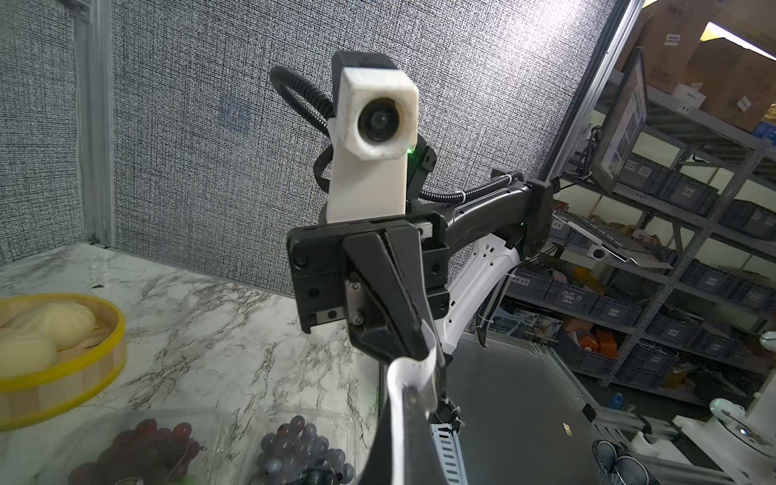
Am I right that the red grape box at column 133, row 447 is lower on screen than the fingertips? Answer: yes
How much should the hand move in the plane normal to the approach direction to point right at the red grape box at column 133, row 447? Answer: 25.8 cm left; 19.4 cm down
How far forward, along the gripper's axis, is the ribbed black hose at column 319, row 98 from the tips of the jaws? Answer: ~10.3 cm
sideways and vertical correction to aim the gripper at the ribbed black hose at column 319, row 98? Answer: 4.2 cm left; 8.9 cm up
